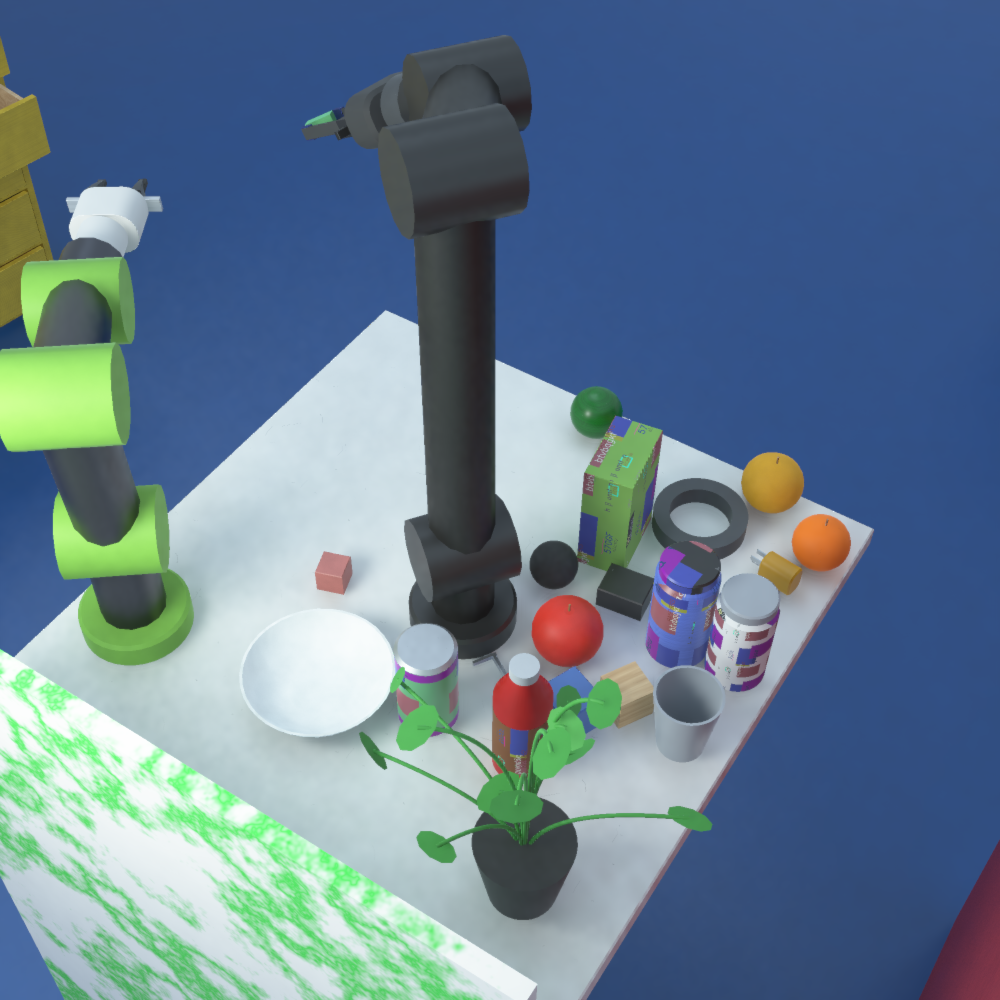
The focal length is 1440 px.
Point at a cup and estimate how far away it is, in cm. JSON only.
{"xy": [686, 705], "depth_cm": 154.2}
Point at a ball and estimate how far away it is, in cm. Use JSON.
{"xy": [553, 564], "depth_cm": 164.3}
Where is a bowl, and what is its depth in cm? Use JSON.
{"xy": [317, 672], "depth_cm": 159.6}
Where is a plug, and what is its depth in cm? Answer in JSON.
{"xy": [778, 571], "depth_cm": 166.3}
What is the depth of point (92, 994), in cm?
194.1
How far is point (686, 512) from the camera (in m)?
1.77
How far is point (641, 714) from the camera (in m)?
1.56
